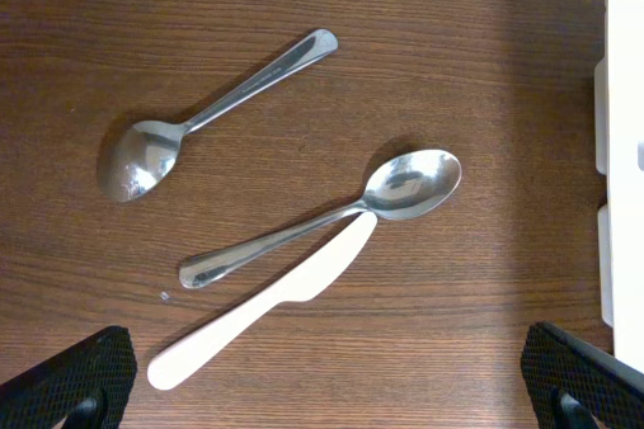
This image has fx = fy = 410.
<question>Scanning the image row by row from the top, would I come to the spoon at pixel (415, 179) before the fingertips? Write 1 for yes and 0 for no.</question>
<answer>1</answer>
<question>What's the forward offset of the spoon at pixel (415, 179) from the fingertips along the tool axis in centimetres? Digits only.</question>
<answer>18.6</answer>
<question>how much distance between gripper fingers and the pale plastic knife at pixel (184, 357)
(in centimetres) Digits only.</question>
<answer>20.3</answer>
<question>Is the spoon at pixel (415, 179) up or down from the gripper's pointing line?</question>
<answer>down</answer>
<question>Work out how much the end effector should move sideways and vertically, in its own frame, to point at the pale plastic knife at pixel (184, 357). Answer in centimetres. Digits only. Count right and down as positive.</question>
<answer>[-9.4, 13.3]</answer>
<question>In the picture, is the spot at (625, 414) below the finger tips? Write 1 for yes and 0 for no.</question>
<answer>1</answer>
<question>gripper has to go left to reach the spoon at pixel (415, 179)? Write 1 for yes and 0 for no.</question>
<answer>0</answer>
